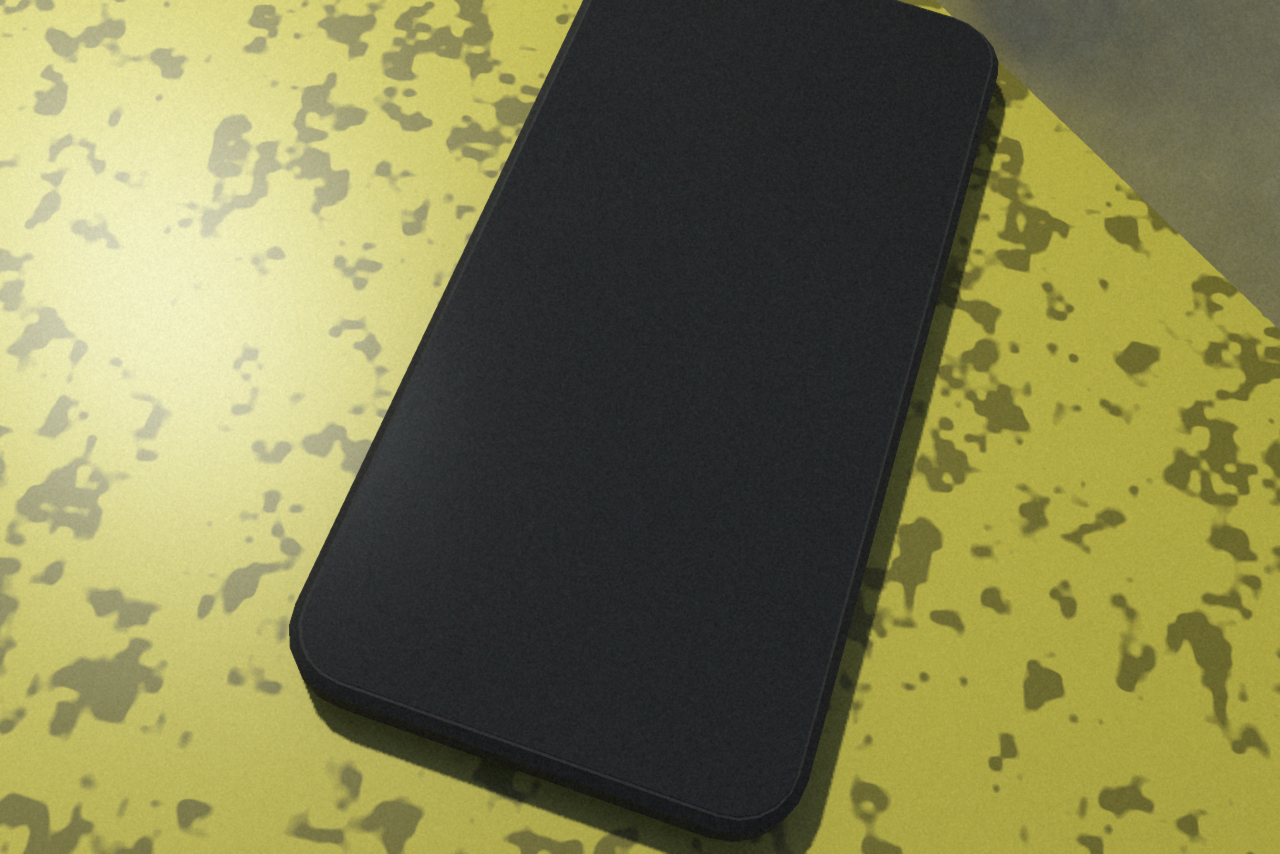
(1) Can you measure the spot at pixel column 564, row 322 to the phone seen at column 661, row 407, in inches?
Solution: 0.8
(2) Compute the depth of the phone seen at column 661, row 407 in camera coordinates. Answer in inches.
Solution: 8.4
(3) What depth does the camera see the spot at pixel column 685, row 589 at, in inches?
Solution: 7.8
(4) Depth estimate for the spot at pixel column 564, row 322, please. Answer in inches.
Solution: 8.6
